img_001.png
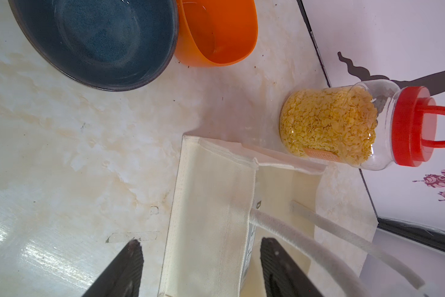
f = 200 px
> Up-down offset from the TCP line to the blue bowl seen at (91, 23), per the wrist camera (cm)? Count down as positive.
-9.3
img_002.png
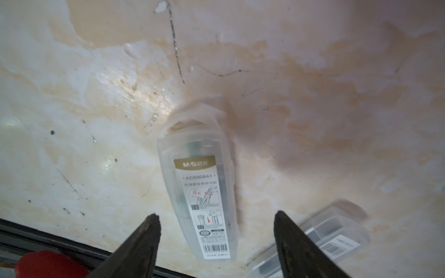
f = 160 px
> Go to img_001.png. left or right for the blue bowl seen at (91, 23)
left
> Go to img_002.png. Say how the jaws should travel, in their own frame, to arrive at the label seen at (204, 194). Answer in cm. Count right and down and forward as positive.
[-0.9, -0.9, +1.3]
